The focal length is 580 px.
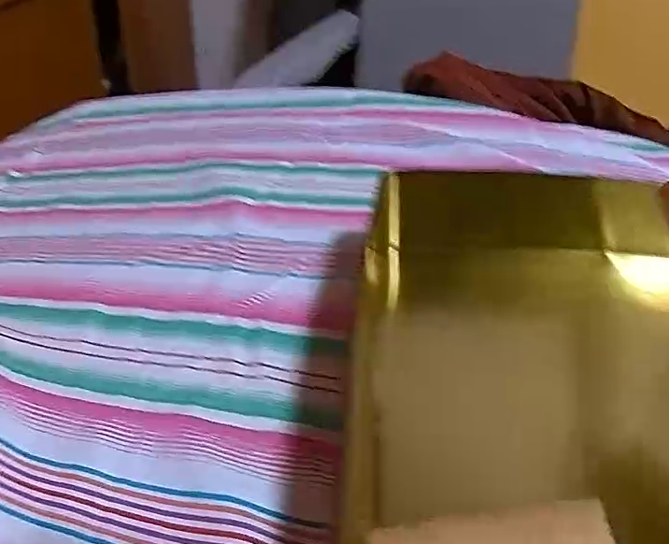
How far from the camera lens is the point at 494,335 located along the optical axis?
0.886 feet

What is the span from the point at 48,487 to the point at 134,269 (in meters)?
0.158

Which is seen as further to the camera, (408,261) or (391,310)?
(408,261)

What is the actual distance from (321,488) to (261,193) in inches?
9.73

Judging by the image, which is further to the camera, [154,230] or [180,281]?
[154,230]

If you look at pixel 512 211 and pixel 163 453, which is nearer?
pixel 163 453

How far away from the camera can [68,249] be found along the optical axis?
388 millimetres

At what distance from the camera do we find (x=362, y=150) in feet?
1.486

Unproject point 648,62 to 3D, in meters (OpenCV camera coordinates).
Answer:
(0.507, -0.395, 0.845)

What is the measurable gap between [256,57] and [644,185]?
126.6 cm

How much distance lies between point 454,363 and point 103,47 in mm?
1083

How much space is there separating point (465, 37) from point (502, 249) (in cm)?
74.4

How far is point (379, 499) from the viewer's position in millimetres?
203

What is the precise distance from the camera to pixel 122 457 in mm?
235

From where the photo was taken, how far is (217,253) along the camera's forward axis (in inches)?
13.98

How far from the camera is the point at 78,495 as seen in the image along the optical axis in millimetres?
219

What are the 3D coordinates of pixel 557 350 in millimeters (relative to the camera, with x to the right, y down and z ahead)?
(106, 36, 259)

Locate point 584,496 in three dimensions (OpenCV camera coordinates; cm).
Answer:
(9.5, 8.5, 19.3)

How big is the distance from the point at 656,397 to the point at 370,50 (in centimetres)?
90.9

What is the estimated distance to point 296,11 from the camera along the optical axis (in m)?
1.082

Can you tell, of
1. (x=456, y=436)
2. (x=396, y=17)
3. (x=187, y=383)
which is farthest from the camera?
(x=396, y=17)

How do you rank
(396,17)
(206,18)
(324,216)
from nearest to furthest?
(324,216) → (396,17) → (206,18)

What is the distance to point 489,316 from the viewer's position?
11.08 inches
